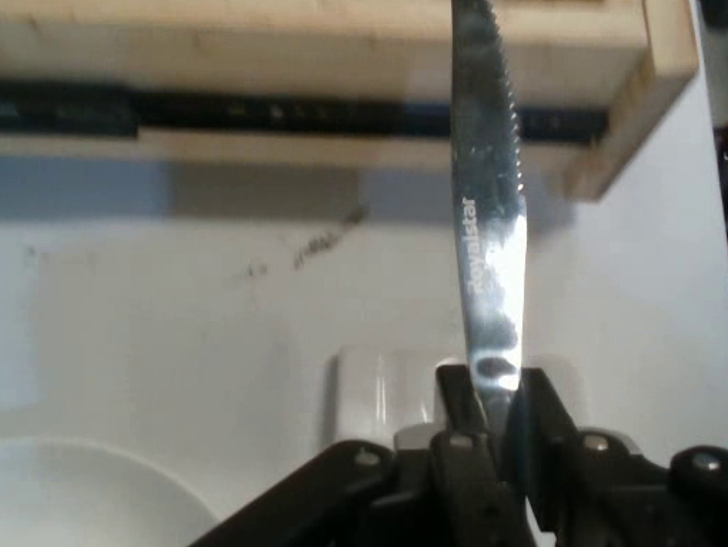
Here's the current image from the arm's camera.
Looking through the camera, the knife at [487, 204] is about 7.1 inches away.
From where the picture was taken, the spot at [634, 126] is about 12.8 inches away.
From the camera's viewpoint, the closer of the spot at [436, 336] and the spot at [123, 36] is the spot at [123, 36].
